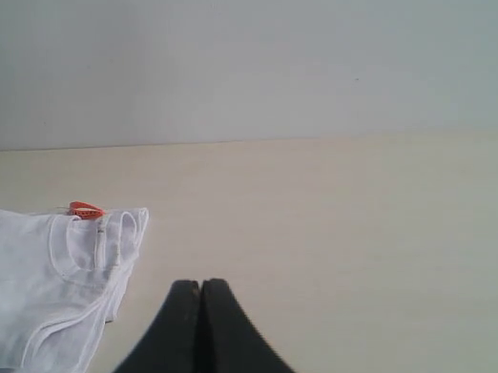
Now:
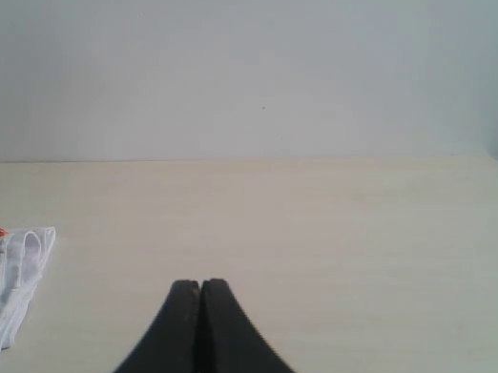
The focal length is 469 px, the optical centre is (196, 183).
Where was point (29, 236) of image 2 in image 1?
[125, 216]
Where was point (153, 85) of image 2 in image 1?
[238, 63]
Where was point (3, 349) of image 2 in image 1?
[107, 322]
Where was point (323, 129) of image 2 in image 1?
[425, 99]
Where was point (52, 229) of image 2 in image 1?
[145, 210]
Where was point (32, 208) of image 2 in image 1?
[126, 190]
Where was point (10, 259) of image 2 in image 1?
[109, 237]
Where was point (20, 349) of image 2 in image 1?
[122, 323]
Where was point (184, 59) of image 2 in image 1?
[271, 34]
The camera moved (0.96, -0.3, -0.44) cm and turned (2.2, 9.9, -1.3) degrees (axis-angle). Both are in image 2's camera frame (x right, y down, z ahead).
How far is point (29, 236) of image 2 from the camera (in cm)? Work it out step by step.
In image 1: (125, 216)
Lens distortion: small
Without the rotation = (125, 216) rotated by (-2.2, -9.9, 1.3) degrees = (38, 233)
Parallax in x = 38 − 29 = 9 px, too small to triangulate
Depth ≈ 48.3 cm
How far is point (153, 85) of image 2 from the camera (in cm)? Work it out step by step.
In image 1: (238, 63)
Lens distortion: small
Without the rotation = (238, 63) rotated by (-2.2, -9.9, 1.3) degrees = (159, 82)
Parallax in x = 159 − 153 = 6 px, too small to triangulate
Depth ≈ 65.3 cm
